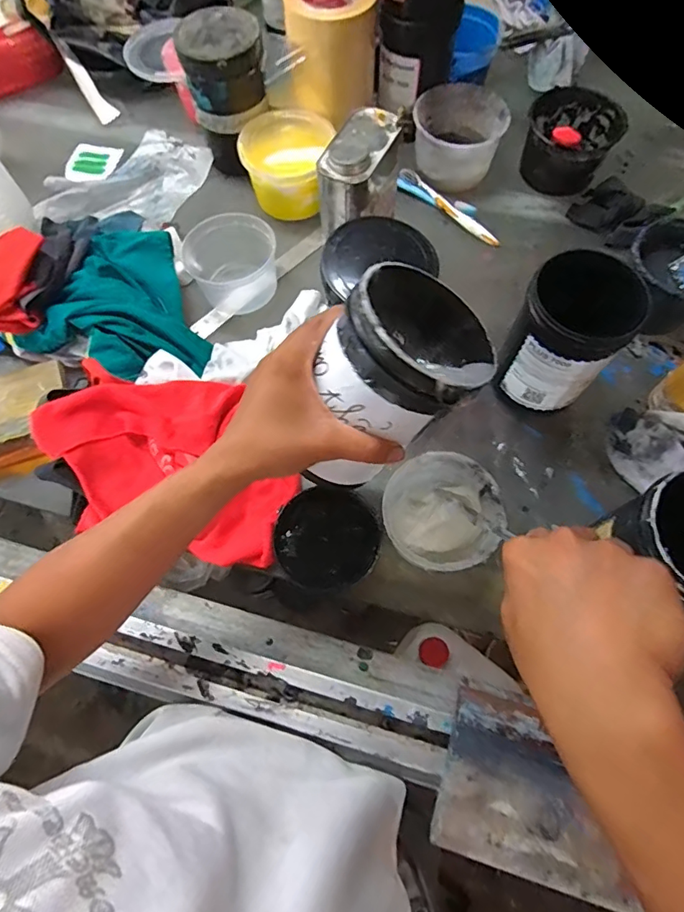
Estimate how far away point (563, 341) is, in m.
0.466
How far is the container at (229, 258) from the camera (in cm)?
61.7
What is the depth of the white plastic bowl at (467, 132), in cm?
68.7
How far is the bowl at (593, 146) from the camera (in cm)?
70.1
